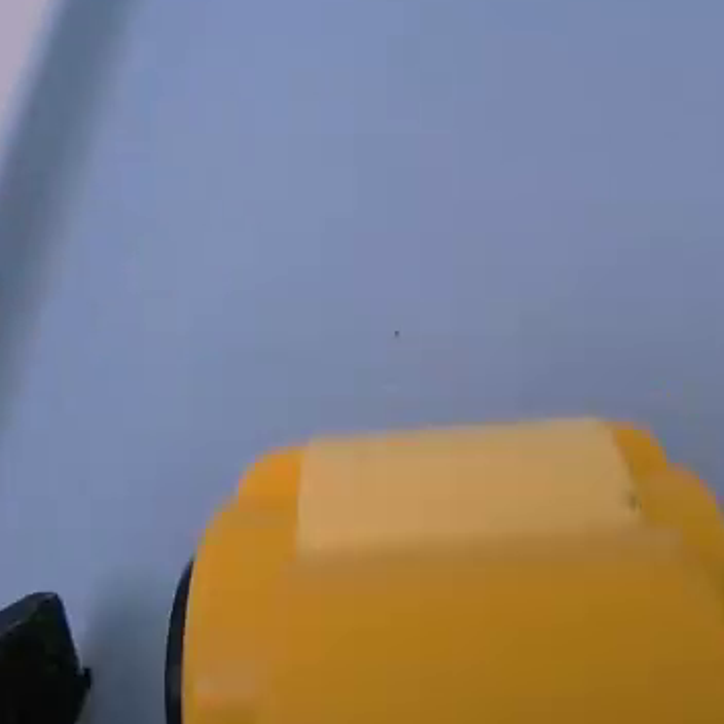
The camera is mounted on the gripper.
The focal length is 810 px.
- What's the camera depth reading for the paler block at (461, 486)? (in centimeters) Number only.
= 8.2
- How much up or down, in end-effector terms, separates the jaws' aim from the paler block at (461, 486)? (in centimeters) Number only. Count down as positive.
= -2.4
